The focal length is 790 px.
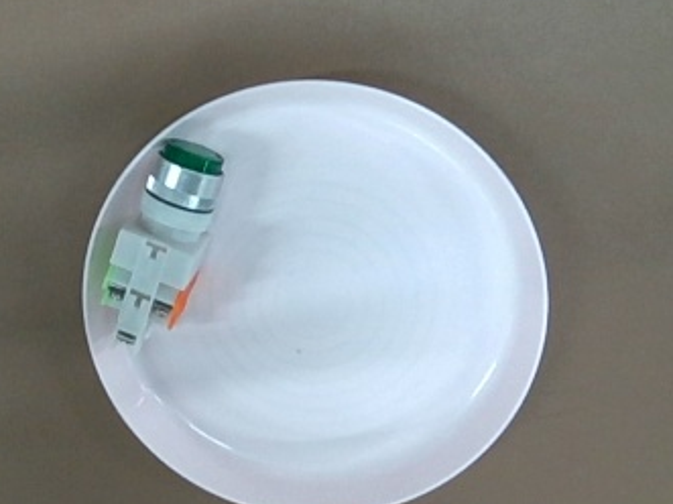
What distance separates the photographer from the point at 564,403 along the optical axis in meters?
0.341

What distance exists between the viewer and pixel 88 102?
12.11 inches

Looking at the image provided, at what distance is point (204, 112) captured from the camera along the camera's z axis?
0.969 ft

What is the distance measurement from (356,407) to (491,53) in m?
0.155

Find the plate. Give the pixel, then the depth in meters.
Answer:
(369, 348), 0.332 meters

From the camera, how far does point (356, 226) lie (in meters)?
0.318

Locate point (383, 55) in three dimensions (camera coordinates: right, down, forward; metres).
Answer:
(0.017, -0.074, 0.302)

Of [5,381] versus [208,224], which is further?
[5,381]

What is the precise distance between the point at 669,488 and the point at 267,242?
20.9 centimetres

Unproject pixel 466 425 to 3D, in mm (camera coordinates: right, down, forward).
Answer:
(54, 73, 333)

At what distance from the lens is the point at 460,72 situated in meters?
0.303

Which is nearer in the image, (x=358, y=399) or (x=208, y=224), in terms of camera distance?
(x=208, y=224)

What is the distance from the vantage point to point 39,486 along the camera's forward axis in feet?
1.170

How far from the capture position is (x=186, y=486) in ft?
1.167

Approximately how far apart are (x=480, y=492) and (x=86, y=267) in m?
0.198

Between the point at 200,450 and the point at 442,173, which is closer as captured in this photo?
the point at 442,173

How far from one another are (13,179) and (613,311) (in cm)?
25.3

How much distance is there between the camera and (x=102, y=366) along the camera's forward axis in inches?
12.55
